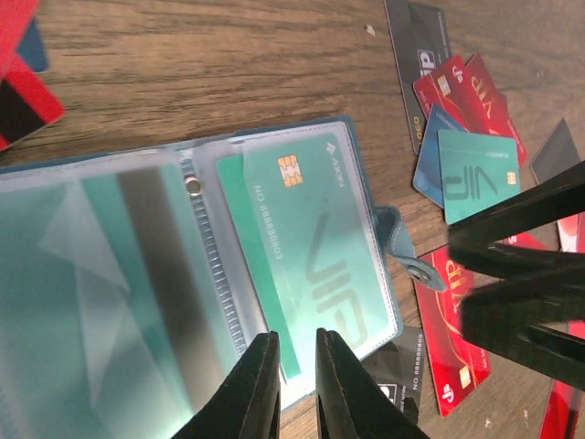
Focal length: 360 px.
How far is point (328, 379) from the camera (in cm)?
7.0
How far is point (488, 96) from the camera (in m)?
0.238
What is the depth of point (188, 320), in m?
0.110
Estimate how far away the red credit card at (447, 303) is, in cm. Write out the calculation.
Physical size ≈ 8.5 cm
Edges: (437, 249), (466, 396)
Size in the image = sqrt((466 - 437)^2 + (396 - 249)^2) = 150 px
Depth = focal length * physical size / size in the image = 360 * 8.5 / 150 = 20.4 cm
